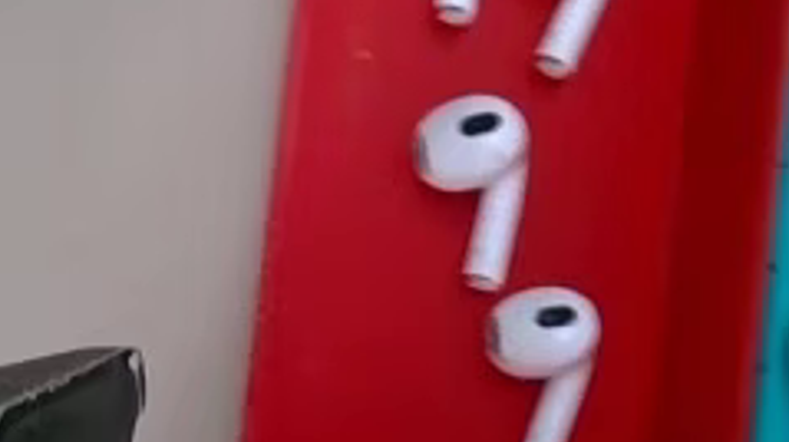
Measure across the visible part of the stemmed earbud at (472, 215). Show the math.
Real size ~ 3.1 cm
Endpoints: (472, 97), (472, 285)
Apparent size = 285 - 97 = 188 px
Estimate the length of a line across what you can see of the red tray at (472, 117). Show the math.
Real size ~ 8.0 cm
Endpoints: (285, 95), (776, 153)
Apparent size = sqrt((776 - 285)**2 + (153 - 95)**2) = 494 px
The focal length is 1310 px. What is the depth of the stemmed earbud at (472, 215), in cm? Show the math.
Depth = focal length * real size / apparent size = 1310 * 3.1 / 188 = 21.6 cm
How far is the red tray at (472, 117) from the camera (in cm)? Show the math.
Depth = focal length * real size / apparent size = 1310 * 8.0 / 494 = 21.2 cm
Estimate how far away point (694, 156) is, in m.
0.228
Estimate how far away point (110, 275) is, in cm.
20.7
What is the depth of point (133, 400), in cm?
10.5
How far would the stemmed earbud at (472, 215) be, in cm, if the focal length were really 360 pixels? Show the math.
Depth = focal length * real size / apparent size = 360 * 3.1 / 188 = 5.9 cm
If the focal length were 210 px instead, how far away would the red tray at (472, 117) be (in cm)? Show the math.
Depth = focal length * real size / apparent size = 210 * 8.0 / 494 = 3.4 cm
